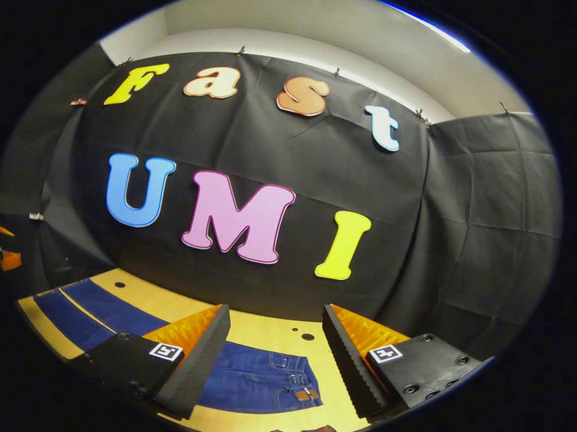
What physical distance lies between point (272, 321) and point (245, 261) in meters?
0.32

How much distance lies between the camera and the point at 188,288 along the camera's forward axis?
0.64 m

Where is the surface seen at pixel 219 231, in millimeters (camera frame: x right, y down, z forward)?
(-224, 56, 592)

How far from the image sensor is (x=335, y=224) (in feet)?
2.18

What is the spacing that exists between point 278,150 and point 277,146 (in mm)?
15

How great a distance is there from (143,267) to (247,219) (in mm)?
512

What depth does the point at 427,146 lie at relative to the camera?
737 mm

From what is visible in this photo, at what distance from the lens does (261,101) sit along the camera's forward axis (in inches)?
22.22

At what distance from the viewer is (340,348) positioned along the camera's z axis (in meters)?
0.08

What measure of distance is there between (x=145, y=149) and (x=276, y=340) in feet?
2.97

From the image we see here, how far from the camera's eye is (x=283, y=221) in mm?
630

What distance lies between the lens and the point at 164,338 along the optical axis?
67 mm

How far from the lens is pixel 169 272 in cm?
61.2

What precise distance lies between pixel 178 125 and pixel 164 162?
16.3 centimetres

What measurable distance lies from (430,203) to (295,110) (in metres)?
0.75

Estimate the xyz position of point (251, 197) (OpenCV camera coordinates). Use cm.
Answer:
(-11.6, -6.8, 59.6)

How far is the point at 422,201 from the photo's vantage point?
0.75m

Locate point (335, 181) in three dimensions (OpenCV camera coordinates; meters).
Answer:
(0.162, -0.135, 0.642)
